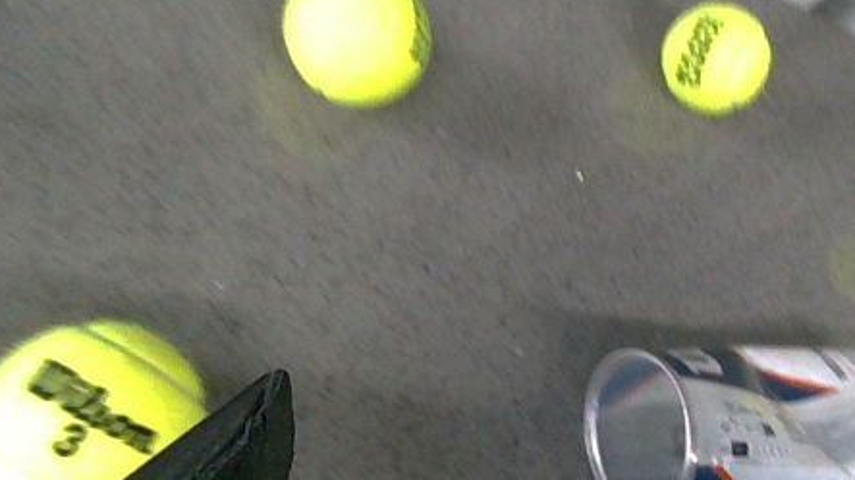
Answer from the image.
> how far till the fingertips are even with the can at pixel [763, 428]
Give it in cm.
about 18.8 centimetres
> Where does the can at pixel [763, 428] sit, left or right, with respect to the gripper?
right
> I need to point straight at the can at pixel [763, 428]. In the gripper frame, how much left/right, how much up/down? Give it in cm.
right by 9.9 centimetres, down by 18.2 centimetres
